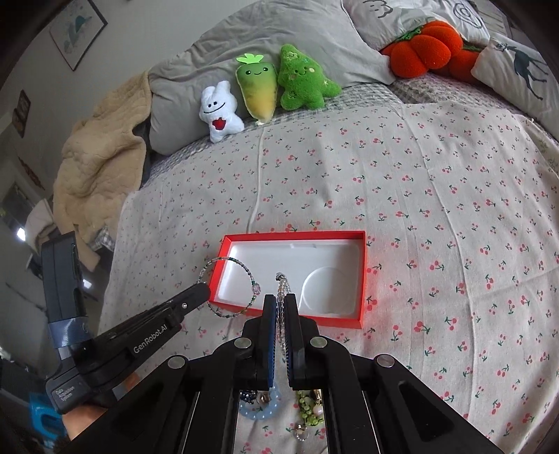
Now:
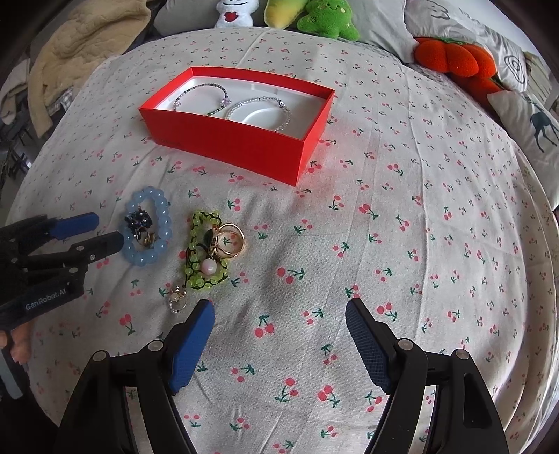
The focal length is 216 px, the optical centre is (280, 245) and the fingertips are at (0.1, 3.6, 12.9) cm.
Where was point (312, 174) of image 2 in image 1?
[372, 312]
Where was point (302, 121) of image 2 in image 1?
[350, 275]
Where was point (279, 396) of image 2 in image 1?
out of view
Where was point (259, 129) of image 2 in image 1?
[323, 318]
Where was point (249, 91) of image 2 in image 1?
[291, 250]
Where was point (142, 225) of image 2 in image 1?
[255, 391]
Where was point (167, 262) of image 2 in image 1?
[285, 411]
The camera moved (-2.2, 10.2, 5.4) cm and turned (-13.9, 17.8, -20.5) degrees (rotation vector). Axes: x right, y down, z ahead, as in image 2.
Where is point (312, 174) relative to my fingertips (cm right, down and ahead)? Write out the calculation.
Match in image 1: (372, 312)
Lens distortion: too large to triangulate
Estimated depth ≈ 18.9 cm
Right of the camera ≈ 2.9 cm
Down from the camera ≈ -6.6 cm
From the fingertips = (right, down, depth) - fingertips = (2.9, -6.6, 18.9) - (0.1, 3.6, 12.9) = (2.8, -10.2, 6.0) cm
Between the fingers? no
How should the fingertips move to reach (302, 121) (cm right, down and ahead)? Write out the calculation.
Match in image 1: (350, 275)
Lens distortion: too large to triangulate
Estimated depth ≈ 16.6 cm
Right of the camera ≈ 1.9 cm
Down from the camera ≈ -11.0 cm
From the fingertips = (right, down, depth) - fingertips = (1.9, -11.0, 16.6) - (0.1, 3.6, 12.9) = (1.8, -14.6, 3.7) cm
Between the fingers? no
